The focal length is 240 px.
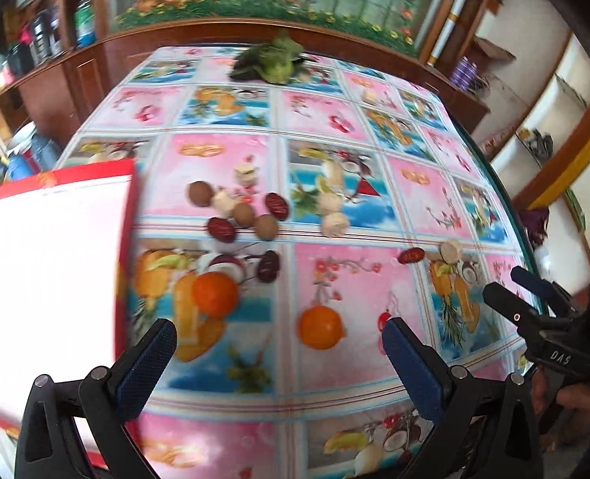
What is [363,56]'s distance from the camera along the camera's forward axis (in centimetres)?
101.6

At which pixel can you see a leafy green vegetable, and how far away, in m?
(269, 64), 0.333 m

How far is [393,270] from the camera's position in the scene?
227mm

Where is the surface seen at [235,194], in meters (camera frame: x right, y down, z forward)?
(-0.058, -0.044, 0.232)

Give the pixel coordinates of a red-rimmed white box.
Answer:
(49, 266)

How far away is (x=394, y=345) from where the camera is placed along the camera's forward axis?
94mm

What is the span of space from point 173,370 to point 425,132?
1.812ft

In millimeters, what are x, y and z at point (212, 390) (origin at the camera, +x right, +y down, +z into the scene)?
(-57, 107, 142)

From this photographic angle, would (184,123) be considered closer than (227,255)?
No

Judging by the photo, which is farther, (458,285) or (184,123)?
(184,123)

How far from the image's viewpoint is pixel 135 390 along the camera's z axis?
5.8 centimetres

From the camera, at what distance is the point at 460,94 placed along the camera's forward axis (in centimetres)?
103.2

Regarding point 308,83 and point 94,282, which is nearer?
point 94,282

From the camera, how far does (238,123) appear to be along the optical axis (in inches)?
11.43

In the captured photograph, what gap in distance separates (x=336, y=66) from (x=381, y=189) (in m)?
0.387

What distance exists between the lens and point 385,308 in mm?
205

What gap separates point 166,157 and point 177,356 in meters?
0.210

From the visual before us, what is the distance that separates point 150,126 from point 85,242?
184mm

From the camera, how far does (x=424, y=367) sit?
0.068 m
